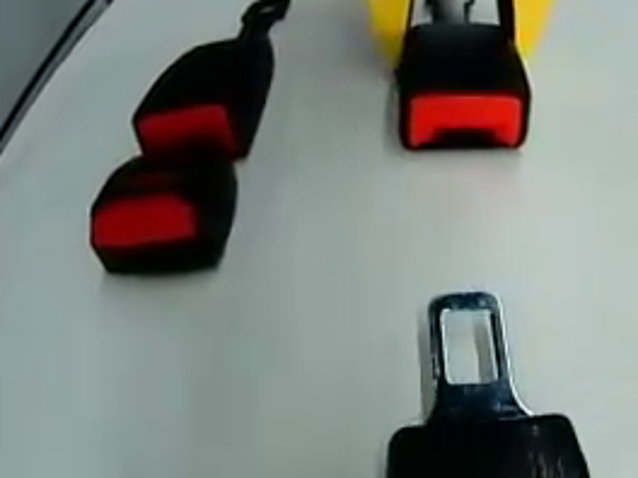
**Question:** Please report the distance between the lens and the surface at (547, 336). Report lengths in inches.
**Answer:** 5.7 in

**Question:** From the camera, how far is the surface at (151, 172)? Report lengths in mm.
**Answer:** 185 mm

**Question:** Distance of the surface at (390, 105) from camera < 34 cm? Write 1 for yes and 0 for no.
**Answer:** 1

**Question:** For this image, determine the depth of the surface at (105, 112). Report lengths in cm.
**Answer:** 28.2 cm

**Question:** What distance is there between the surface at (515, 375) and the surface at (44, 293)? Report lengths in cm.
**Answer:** 19.2 cm

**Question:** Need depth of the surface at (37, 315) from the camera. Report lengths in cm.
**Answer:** 19.5 cm

